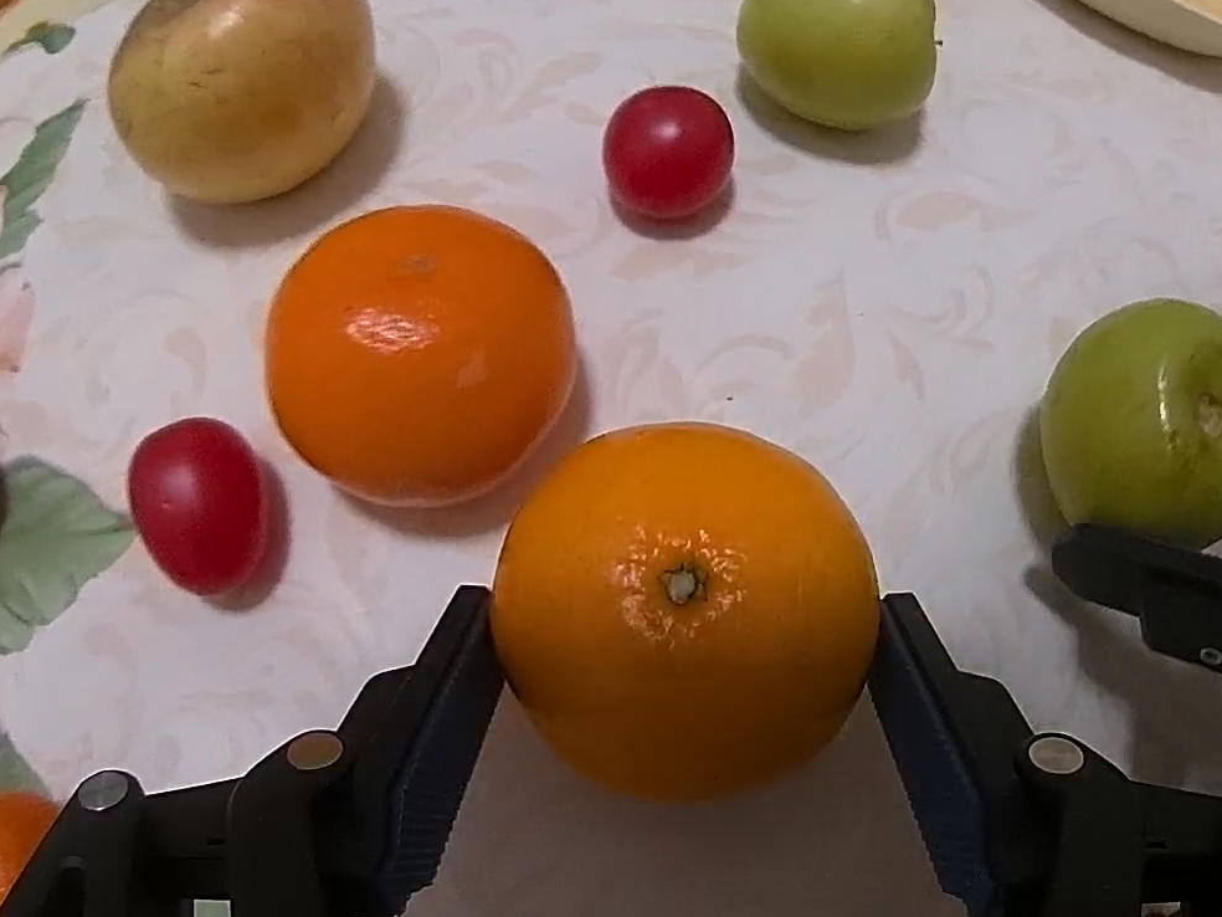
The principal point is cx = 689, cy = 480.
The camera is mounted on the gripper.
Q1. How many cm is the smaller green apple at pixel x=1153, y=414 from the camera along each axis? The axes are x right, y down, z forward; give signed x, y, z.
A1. (8.5, 0.1, 12.2)

